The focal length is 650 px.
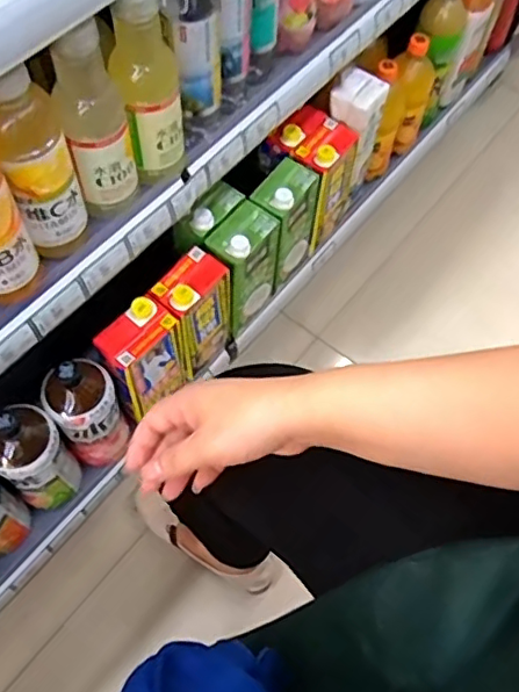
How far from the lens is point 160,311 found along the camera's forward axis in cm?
79.6

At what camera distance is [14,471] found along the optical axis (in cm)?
73.1

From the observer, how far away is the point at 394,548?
0.519m

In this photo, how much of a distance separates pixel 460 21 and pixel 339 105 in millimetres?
301

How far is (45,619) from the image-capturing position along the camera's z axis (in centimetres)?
90.9

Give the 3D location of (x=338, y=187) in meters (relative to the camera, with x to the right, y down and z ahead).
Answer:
(0.120, -0.240, 0.996)

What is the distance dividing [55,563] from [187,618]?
209mm

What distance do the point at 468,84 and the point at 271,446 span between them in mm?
1131

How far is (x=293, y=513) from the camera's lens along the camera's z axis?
1.749ft

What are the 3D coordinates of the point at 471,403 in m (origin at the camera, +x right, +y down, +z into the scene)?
(0.125, 0.034, 0.379)

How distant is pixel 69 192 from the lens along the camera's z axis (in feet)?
1.917

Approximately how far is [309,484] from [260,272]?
450mm

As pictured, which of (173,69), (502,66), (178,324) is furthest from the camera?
(502,66)

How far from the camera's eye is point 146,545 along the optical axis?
946mm

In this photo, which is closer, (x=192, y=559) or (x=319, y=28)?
(x=319, y=28)

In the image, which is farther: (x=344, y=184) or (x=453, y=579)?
(x=344, y=184)

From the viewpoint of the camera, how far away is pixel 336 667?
45.9 centimetres

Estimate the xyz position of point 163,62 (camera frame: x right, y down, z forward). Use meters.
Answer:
(-0.087, -0.257, 0.601)

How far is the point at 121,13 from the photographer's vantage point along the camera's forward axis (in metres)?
0.546

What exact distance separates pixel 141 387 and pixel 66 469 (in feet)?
0.455

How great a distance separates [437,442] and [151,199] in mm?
425

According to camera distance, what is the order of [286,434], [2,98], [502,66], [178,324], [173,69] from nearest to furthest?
[286,434] → [2,98] → [173,69] → [178,324] → [502,66]
